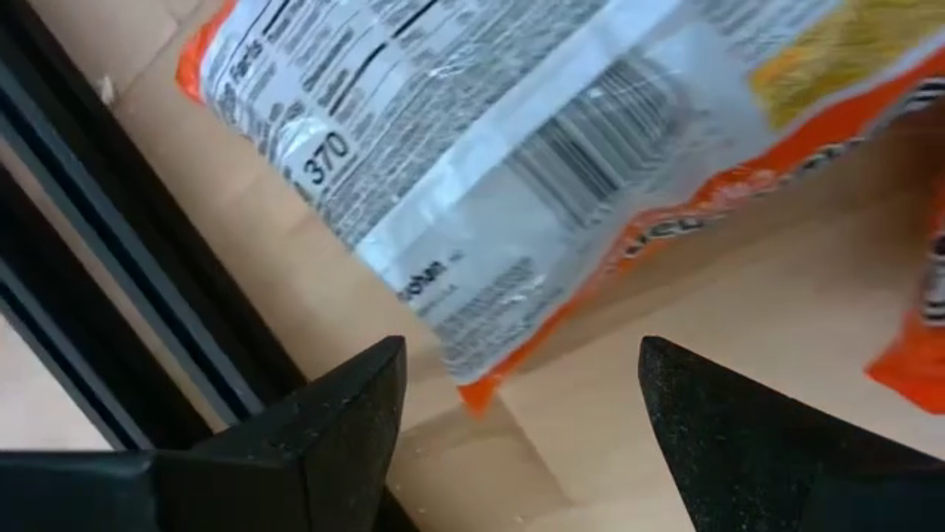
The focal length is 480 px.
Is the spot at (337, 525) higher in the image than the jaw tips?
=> no
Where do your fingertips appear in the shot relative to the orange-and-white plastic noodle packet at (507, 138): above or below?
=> below
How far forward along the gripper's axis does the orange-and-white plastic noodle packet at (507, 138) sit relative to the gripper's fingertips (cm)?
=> ~0.8 cm
